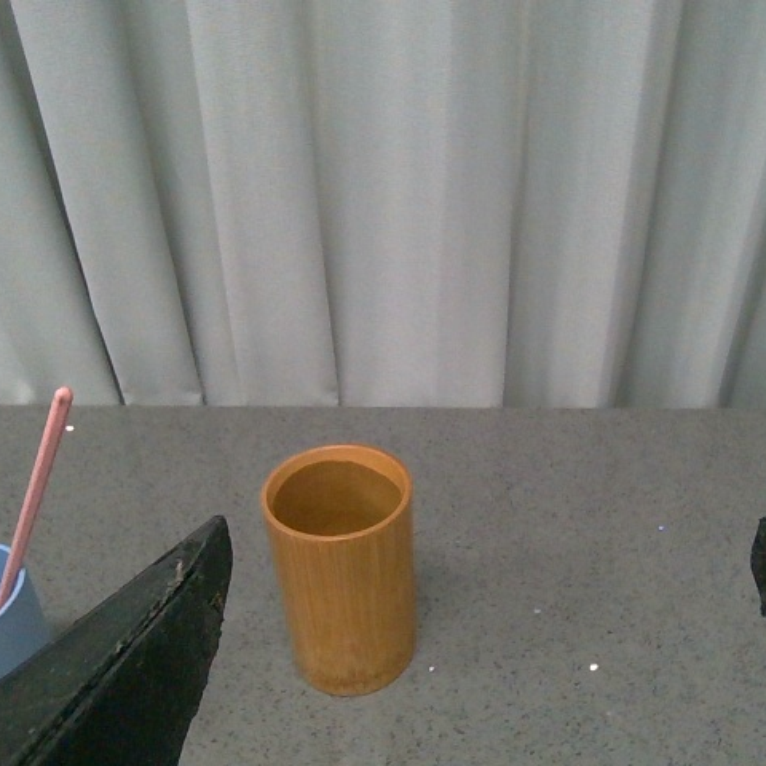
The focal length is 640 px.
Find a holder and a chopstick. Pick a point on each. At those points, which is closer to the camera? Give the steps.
Holder: at (339, 565), depth ≈ 32.4 cm
Chopstick: at (35, 495), depth ≈ 28.3 cm
Comparison: 28.3 < 32.4
Closer: chopstick
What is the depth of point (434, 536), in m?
0.49
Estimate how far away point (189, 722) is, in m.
0.09
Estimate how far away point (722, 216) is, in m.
0.58
